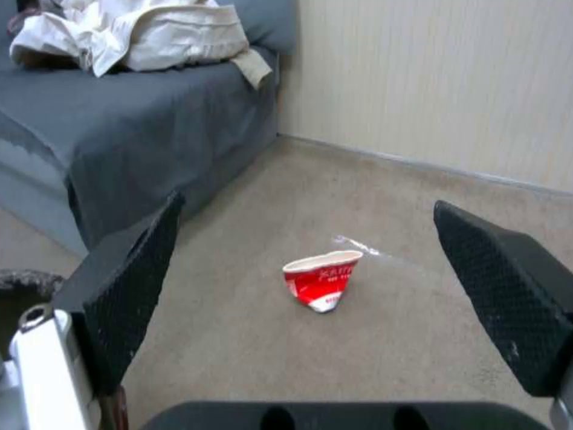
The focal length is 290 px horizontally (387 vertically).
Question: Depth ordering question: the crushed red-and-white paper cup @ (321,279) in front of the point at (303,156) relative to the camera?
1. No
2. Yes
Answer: 2

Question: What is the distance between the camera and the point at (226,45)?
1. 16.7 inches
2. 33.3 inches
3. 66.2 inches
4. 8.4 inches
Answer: 2

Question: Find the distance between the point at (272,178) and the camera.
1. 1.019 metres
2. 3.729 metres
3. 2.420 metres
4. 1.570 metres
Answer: 1

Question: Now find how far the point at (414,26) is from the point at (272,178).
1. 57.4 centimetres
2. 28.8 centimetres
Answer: 1

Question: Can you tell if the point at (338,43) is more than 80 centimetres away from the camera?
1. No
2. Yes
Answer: 2

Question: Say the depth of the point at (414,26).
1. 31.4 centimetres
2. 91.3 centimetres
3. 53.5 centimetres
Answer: 2

